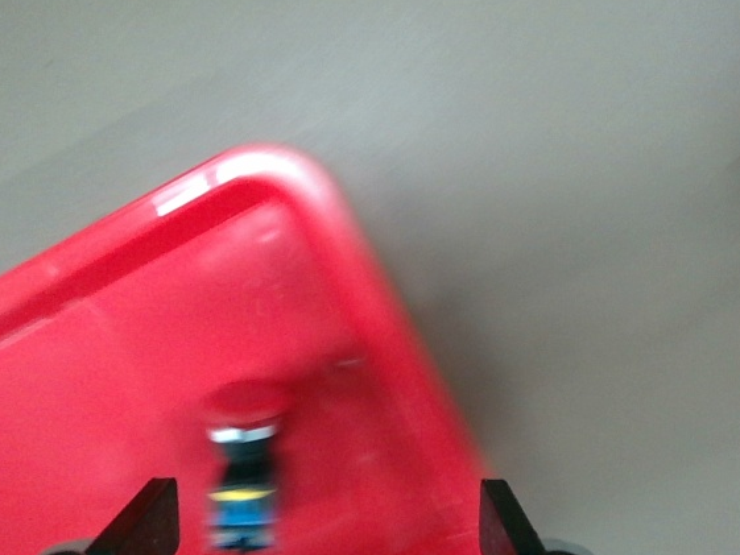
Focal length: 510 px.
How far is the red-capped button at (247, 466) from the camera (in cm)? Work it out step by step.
True size ≈ 8.0 cm
Endpoints: (247, 381), (247, 550)
Apparent size = 550 - 381 = 169 px
Distance from the camera = focal length · true size / apparent size = 510 · 8.0 / 169 = 24.1 cm
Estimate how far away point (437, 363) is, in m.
0.259
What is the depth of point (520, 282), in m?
0.253
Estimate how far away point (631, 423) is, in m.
0.272
